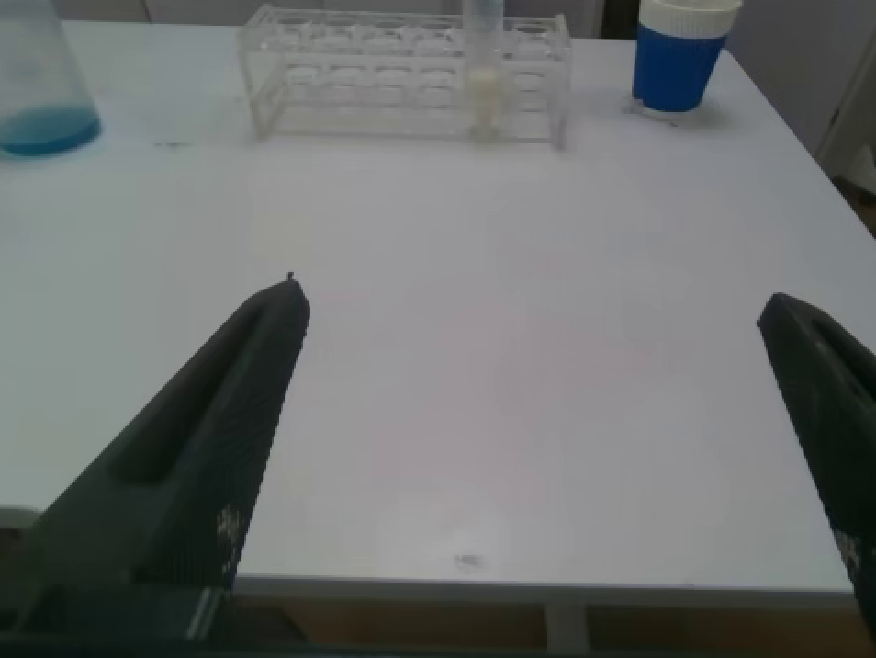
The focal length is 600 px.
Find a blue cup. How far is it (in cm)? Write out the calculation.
Location: (685, 22)
Opposite edges: (638, 50), (717, 57)
Size in pixels = √((717 − 638)² + (57 − 50)²) = 79 px
Physical size ≈ 6.1 cm
Depth = focal length × physical size / size in pixels = 600 × 6.1 / 79 = 46.3 cm
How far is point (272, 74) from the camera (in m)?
0.446
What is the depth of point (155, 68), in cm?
54.8
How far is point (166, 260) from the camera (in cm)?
35.4
